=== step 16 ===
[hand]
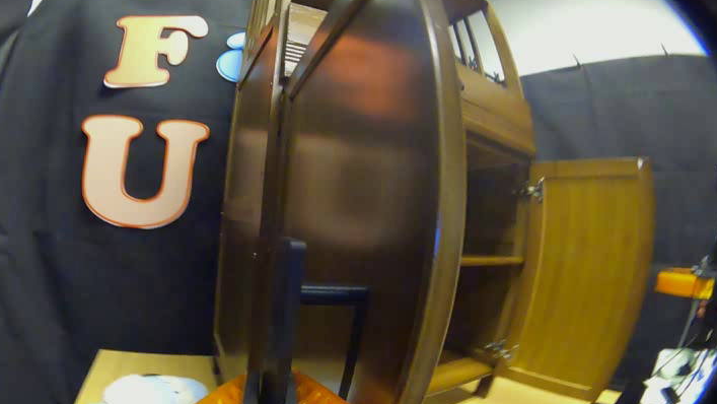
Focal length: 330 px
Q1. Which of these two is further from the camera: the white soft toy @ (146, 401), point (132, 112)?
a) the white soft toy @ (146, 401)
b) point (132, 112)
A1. b

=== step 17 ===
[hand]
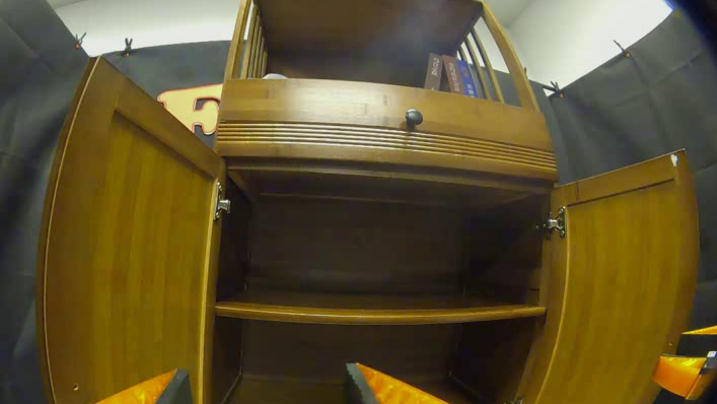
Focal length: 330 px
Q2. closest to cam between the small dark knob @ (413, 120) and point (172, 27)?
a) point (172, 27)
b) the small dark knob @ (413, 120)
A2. b

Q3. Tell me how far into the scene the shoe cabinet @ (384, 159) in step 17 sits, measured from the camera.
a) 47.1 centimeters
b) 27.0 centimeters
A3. a

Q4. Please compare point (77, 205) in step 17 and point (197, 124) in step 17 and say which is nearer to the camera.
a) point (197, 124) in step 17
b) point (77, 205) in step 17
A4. b

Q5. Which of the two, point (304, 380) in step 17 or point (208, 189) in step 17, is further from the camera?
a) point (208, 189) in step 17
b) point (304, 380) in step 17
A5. b

